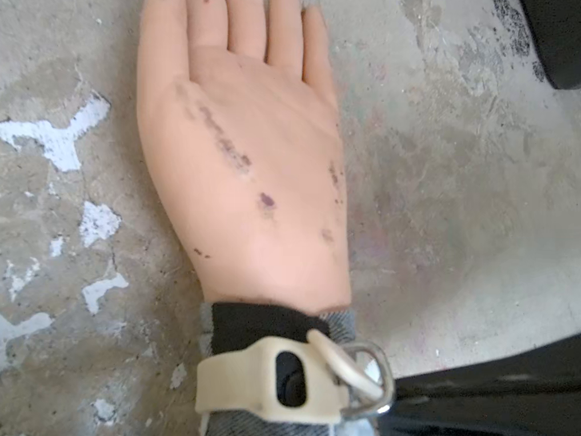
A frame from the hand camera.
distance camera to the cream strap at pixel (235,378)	4.2 inches
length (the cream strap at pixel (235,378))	2.2 inches
